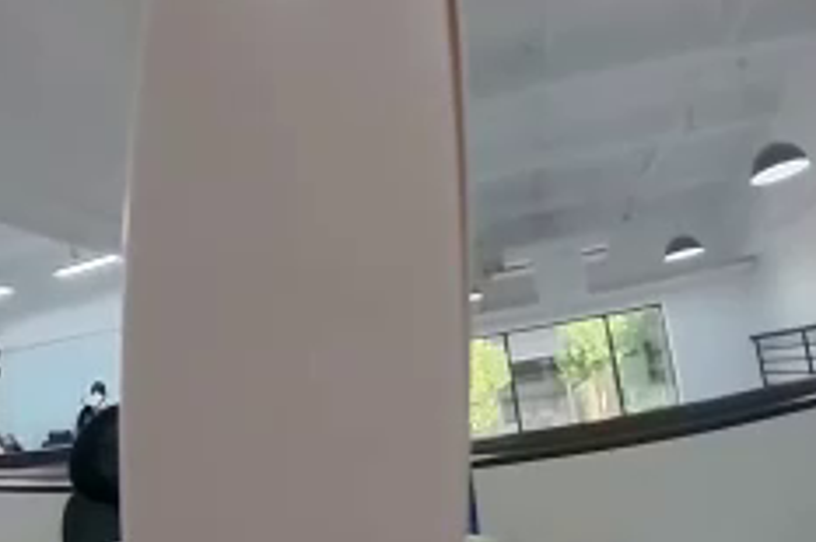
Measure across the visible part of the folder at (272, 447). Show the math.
Real size ≈ 4.6 cm
Edges: (124, 447), (467, 447)
Size in pixels = 467 - 124 = 343 px
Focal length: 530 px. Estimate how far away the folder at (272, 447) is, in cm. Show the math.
Depth = focal length · real size / size in pixels = 530 · 4.6 / 343 = 7.1 cm
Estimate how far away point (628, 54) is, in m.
3.656
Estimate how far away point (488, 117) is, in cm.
442.1
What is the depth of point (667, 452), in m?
0.622
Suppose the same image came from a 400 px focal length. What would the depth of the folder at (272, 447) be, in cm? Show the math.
Depth = focal length · real size / size in pixels = 400 · 4.6 / 343 = 5.4 cm
